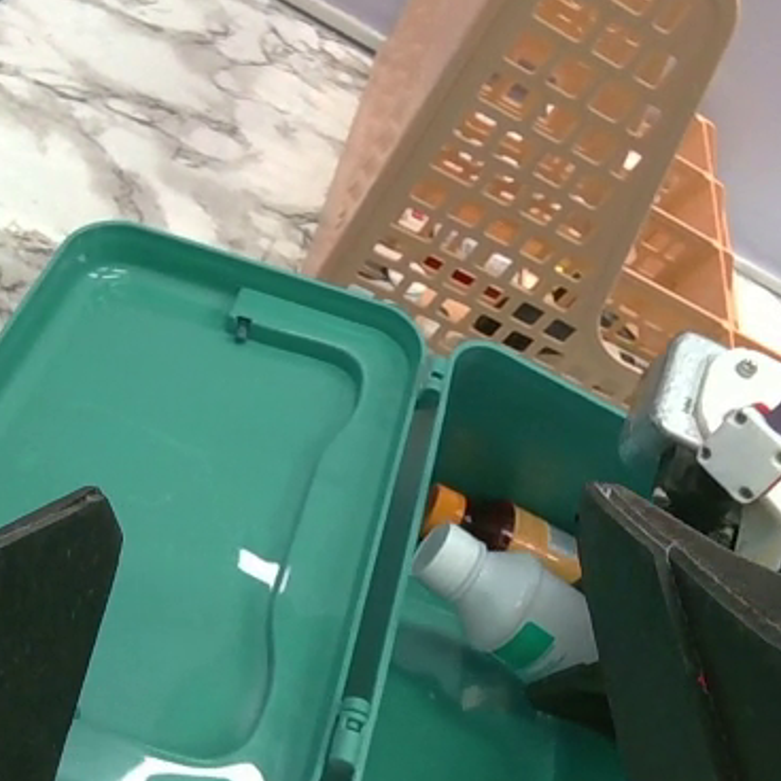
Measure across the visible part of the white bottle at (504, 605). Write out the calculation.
Actual span ≈ 4.4 cm
Endpoints: (473, 647), (538, 563)
Span in the image = √((538 − 473)² + (647 − 563)²) = 106 px
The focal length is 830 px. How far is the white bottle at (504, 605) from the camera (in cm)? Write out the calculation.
Distance = focal length × actual span ÷ span in the image = 830 × 4.4 ÷ 106 = 34.5 cm
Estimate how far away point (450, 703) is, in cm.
40.0
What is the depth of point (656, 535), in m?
0.11
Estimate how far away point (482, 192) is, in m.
0.39
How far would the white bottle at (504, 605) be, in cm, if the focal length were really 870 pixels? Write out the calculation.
Distance = focal length × actual span ÷ span in the image = 870 × 4.4 ÷ 106 = 36.1 cm
